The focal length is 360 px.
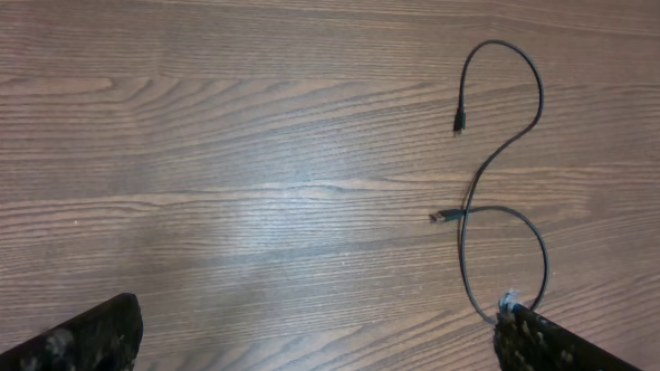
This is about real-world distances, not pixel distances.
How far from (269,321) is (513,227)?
1.070ft

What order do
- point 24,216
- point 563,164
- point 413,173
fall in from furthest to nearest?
1. point 563,164
2. point 413,173
3. point 24,216

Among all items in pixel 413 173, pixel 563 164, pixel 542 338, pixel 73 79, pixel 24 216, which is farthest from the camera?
pixel 563 164

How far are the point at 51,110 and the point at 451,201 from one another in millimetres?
448

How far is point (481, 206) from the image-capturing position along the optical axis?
46.3 centimetres

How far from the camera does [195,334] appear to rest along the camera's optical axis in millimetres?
353

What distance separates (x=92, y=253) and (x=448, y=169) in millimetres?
404

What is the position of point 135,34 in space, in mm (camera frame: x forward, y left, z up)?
(384, 208, 162)

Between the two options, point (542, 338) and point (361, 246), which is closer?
point (542, 338)

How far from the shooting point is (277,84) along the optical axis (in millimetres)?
417

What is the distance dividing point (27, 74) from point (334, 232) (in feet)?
1.145

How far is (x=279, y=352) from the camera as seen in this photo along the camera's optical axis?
1.219ft

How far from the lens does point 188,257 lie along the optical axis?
362mm

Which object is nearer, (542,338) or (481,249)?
(542,338)

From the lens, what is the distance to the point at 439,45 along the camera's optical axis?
1.593ft

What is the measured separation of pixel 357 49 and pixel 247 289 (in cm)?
31.2

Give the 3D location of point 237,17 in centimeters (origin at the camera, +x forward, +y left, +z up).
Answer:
(41.7, 10.7, 19.4)

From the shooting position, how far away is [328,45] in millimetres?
442

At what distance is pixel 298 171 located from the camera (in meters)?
0.407

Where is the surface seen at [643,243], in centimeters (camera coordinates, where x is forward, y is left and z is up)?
(52.5, -45.3, -8.3)

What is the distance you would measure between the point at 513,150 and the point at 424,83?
0.151m

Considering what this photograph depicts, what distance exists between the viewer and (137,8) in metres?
0.389
